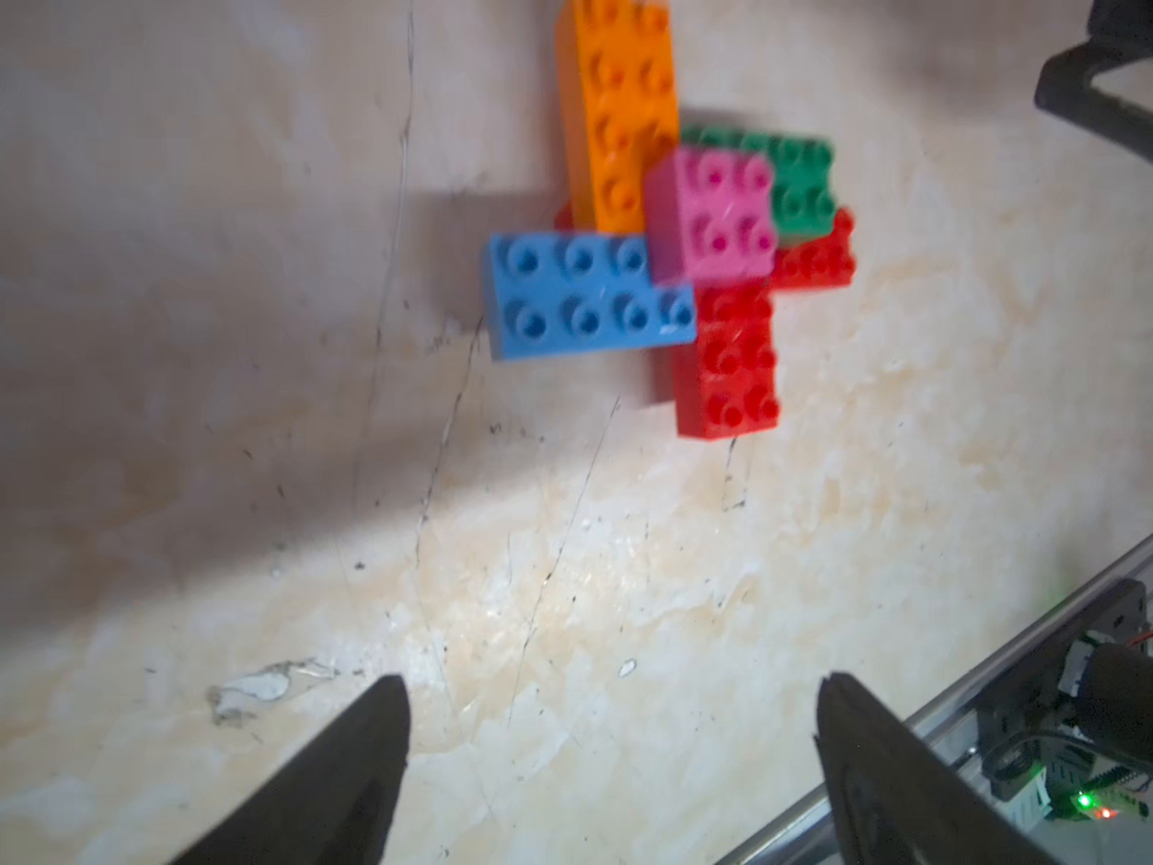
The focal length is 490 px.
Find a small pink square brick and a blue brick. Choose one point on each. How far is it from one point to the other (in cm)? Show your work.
Small pink square brick: at (708, 190), depth: about 13.3 cm
Blue brick: at (573, 298), depth: about 13.9 cm
Gap in the image plane: about 4.5 cm
Depth gap = 13.9 - 13.3 = 0.6 cm
Straight-line distance = sqrt(gap in the image plane^2 + depth gap^2) = sqrt(4.5^2 + 0.6^2) = 4.5 cm
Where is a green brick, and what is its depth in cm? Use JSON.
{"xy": [803, 202], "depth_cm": 16.8}
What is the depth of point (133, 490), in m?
0.132
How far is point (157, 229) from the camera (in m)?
0.130
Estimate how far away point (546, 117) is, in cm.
17.1
